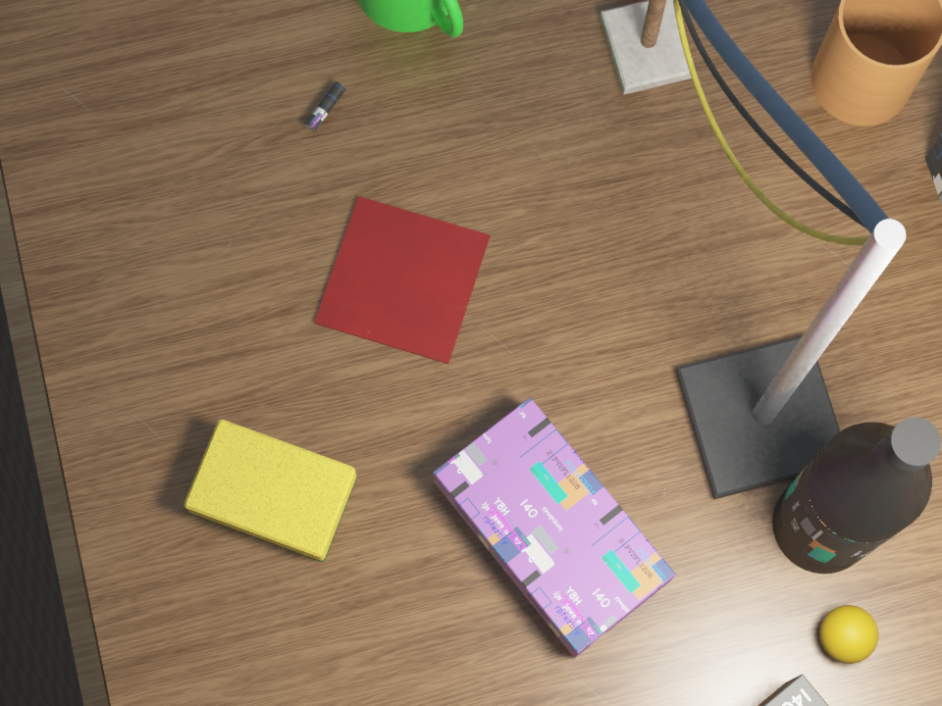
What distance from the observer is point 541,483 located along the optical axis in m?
1.369

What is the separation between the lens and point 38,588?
77.15 inches

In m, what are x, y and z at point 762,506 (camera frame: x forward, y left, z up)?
(1.407, -0.223, -0.117)

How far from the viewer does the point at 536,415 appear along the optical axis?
4.535ft

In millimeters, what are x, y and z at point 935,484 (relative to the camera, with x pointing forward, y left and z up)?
(1411, -355, -101)

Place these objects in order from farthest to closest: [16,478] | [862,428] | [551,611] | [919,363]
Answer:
[16,478] → [919,363] → [551,611] → [862,428]

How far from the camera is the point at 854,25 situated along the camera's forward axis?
1486mm

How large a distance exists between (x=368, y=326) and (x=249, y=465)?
0.147 meters

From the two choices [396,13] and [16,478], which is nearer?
[396,13]

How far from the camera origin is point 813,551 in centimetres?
132.6

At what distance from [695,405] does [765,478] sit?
7.7 cm

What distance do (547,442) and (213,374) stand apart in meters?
0.267

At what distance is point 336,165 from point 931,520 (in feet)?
1.775

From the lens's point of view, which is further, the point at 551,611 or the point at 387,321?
the point at 387,321

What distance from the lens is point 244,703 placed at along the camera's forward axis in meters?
1.367

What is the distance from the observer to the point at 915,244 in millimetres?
1461

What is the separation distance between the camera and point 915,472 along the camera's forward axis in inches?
44.64
